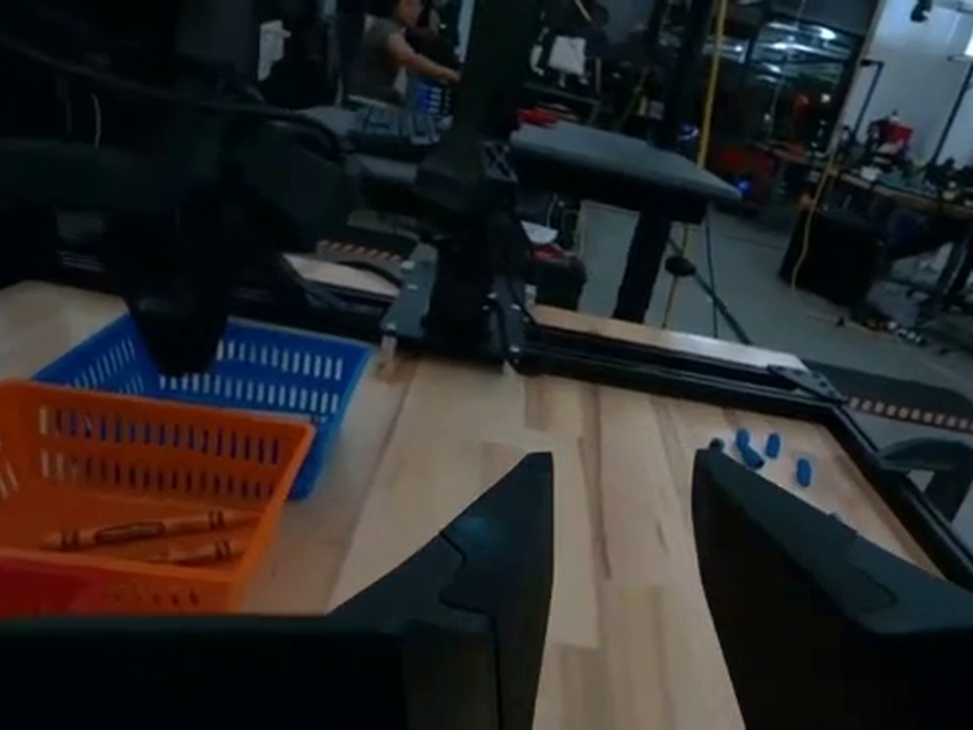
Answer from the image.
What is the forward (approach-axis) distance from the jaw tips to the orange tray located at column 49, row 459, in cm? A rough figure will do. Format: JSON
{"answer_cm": 20}
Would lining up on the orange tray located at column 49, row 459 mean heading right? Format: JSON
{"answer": false}
